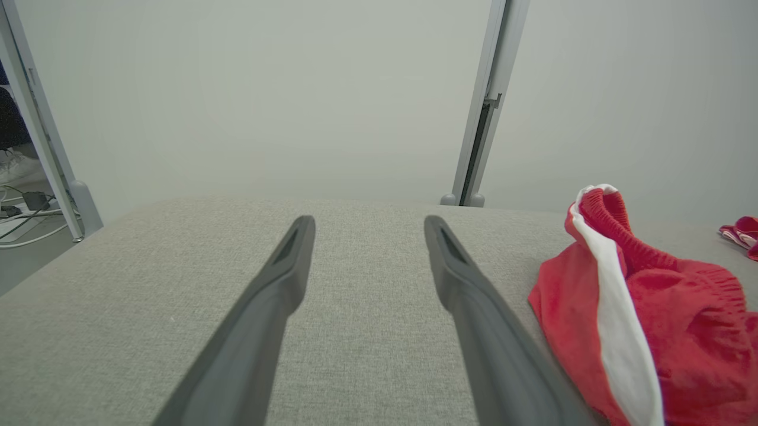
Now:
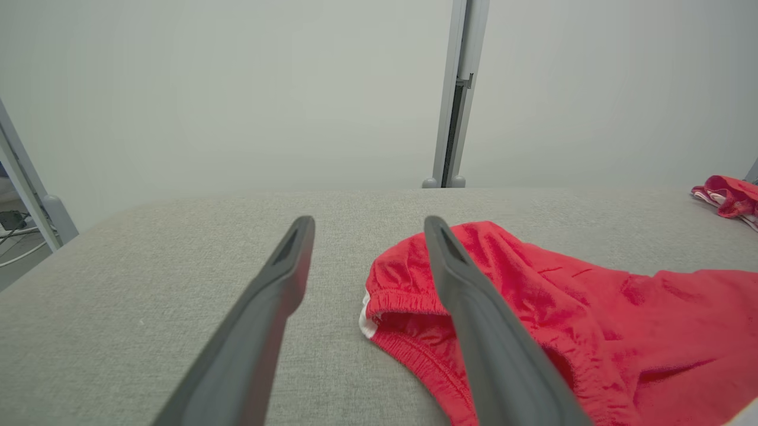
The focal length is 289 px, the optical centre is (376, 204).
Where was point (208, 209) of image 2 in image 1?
[236, 210]
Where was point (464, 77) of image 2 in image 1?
[492, 96]
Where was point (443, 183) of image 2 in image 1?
[461, 200]
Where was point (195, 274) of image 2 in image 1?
[224, 274]
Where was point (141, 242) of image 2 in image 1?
[171, 238]
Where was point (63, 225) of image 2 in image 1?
[86, 211]
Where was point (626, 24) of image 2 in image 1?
[659, 56]
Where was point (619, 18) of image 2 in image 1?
[652, 49]
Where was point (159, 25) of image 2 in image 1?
[200, 26]
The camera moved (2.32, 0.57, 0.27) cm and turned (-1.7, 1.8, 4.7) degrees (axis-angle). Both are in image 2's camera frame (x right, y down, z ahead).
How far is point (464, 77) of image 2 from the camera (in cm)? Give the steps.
Same point in image 1: (492, 96)
Lens distortion: small
Corrected for the turn = (492, 96) rotated by (1.7, -1.8, -4.7) degrees = (473, 79)
Parallax in x = 473 − 464 = 9 px, too small to triangulate
Depth ≈ 69.1 cm
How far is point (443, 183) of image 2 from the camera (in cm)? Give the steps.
Same point in image 1: (461, 200)
Lens distortion: small
Corrected for the turn = (461, 200) rotated by (1.7, -1.8, -4.7) degrees = (450, 185)
Parallax in x = 450 − 443 = 7 px, too small to triangulate
Depth ≈ 85.0 cm
